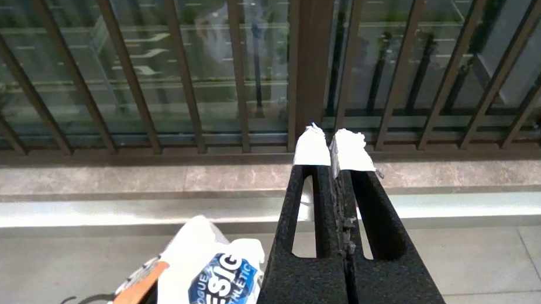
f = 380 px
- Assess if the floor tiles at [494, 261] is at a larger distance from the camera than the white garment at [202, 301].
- yes
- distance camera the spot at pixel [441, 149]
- around 105.0cm
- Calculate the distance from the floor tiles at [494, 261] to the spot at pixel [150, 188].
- around 108.2cm
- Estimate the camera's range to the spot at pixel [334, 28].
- around 82.8cm
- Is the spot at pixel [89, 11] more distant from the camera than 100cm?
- no
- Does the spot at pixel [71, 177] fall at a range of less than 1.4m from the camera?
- yes
